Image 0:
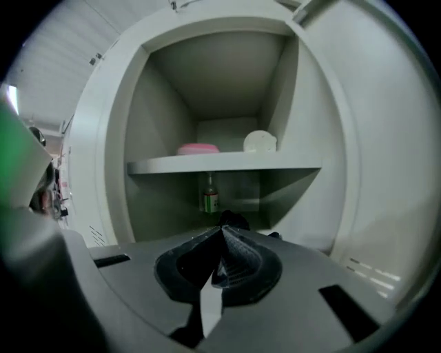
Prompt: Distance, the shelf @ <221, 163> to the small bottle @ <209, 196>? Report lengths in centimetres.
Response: around 31.1 centimeters

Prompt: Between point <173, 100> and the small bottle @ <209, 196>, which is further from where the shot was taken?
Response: the small bottle @ <209, 196>

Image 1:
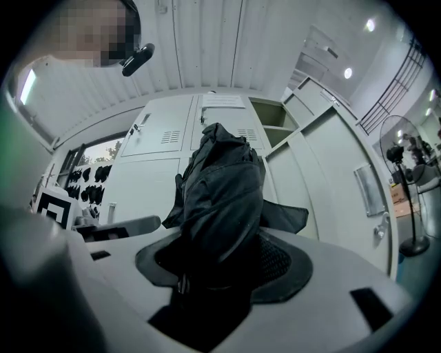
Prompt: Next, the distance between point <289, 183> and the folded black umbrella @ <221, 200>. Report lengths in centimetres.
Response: around 24.9 centimeters

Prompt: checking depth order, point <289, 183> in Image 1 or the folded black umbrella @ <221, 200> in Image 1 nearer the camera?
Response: the folded black umbrella @ <221, 200> in Image 1

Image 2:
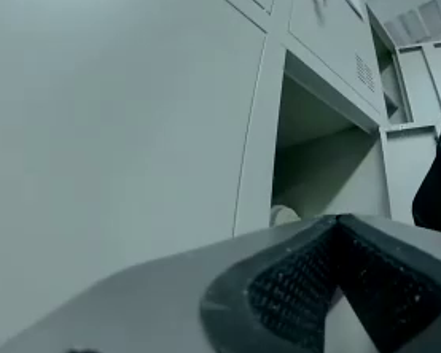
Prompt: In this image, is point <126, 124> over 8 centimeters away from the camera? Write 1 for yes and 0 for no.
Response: 1

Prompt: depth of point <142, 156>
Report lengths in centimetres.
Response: around 14.6 centimeters

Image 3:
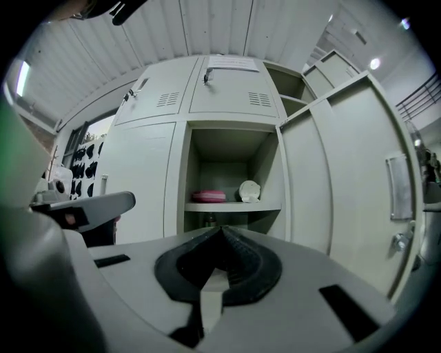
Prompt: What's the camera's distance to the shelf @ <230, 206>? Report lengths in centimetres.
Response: around 26.1 centimeters

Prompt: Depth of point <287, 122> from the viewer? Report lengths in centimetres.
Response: around 22.7 centimeters

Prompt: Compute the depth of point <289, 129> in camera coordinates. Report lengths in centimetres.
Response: around 23.0 centimeters

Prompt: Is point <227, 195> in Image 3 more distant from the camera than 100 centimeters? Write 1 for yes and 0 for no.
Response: 0

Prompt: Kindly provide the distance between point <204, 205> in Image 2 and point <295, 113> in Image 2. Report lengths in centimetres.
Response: around 31.1 centimeters

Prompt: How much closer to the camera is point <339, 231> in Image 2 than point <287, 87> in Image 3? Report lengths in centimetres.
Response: 35.8 centimeters

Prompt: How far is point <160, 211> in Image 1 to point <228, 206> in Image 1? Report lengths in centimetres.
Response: around 24.1 centimeters

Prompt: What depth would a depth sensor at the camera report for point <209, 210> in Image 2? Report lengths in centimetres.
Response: around 16.4 centimeters

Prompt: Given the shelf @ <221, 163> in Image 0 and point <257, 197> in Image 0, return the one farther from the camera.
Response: point <257, 197> in Image 0

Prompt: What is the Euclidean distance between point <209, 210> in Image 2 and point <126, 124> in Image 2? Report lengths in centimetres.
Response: around 7.0 centimeters

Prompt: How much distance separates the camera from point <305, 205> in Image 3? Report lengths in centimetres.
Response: around 18.3 centimeters

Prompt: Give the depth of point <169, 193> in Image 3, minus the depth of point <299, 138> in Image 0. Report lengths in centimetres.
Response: 5.6 centimeters

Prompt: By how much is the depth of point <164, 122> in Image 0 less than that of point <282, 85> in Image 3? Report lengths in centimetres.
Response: 23.3 centimeters

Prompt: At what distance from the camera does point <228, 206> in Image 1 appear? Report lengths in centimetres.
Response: around 8.5 centimeters

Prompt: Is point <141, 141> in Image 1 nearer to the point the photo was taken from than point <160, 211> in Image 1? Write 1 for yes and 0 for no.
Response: 0

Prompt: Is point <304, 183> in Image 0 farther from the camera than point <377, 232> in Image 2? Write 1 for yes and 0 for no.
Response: 1

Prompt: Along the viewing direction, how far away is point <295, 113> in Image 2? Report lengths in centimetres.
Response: around 41.1 centimeters

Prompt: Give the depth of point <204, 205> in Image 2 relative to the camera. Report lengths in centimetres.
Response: around 16.3 centimeters

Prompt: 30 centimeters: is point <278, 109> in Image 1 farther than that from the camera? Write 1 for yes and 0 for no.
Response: 1

